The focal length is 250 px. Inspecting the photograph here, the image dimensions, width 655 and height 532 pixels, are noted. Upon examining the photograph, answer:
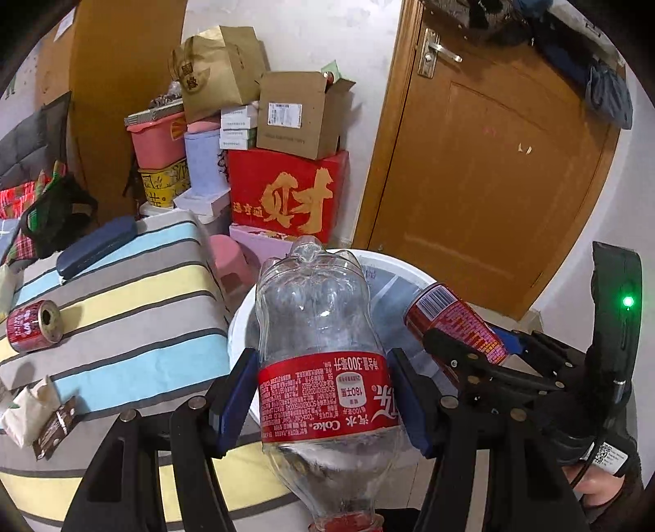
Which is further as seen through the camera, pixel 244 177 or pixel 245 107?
pixel 244 177

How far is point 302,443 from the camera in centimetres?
7.7

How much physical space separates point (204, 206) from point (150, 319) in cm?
72.5

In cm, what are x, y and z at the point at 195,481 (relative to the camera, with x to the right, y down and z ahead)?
(-3.2, 4.8, 4.2)

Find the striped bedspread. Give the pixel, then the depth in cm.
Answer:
(135,295), 21.9 cm

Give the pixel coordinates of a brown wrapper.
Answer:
[55,426]

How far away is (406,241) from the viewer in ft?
3.037

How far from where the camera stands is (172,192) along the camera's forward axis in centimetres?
82.1

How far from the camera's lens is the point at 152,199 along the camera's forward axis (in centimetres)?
82.4

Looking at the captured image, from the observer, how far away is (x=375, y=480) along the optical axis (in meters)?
0.075

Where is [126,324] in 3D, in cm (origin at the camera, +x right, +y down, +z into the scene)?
(-19.8, 3.8, 19.2)

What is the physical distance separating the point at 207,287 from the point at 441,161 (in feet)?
2.554

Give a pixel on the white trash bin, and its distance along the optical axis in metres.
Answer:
[240,323], 0.210 metres

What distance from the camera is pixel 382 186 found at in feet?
2.671

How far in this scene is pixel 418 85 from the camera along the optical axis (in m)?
0.538

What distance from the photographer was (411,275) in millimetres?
289

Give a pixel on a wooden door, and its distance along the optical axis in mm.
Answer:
(491, 163), 619 mm

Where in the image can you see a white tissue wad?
(24,413)

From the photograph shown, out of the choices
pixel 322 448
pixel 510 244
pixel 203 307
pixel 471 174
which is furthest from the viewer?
pixel 510 244

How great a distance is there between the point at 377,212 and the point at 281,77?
22.80 inches

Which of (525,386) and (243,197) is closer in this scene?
(525,386)

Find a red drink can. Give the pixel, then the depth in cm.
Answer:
[455, 323], 15.9 cm

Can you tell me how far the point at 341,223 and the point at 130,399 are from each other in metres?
0.952
